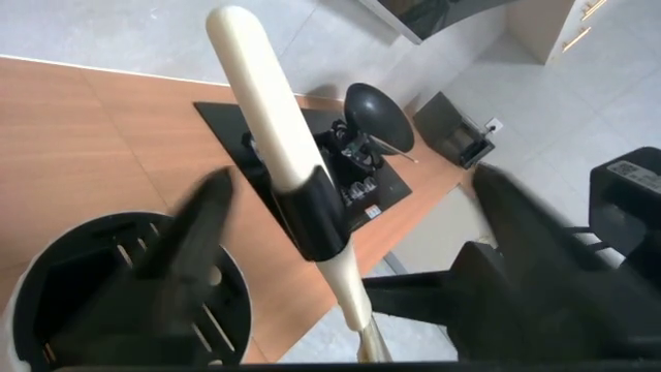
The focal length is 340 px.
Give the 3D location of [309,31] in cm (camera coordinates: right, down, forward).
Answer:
(-5.1, -36.7, 77.6)

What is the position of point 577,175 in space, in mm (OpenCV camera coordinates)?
(1184, -68, 1591)

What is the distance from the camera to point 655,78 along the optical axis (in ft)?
4.66

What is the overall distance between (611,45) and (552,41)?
1.220 feet

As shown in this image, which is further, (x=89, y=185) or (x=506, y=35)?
(x=506, y=35)

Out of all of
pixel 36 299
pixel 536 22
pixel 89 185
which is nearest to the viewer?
pixel 36 299

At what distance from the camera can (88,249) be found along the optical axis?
0.653 feet

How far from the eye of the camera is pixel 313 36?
0.80m

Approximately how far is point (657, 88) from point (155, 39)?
192.1 cm

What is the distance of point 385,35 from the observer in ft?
3.32

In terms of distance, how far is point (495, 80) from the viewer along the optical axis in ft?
5.58

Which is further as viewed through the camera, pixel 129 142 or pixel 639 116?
pixel 639 116

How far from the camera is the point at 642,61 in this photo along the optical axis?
1413mm

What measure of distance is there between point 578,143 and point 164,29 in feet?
5.86

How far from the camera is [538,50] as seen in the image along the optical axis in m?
1.51

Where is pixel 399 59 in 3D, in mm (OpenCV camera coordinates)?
(244, -467, 1202)

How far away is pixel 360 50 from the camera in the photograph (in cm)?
99.4

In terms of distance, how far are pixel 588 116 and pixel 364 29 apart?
1.27 m

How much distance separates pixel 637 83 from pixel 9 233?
2.06m

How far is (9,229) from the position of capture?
1.128 ft

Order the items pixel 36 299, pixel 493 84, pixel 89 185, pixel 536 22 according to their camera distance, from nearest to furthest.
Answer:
pixel 36 299, pixel 89 185, pixel 536 22, pixel 493 84

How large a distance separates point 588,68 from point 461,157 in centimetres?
69.6

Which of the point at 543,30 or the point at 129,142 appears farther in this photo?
the point at 543,30
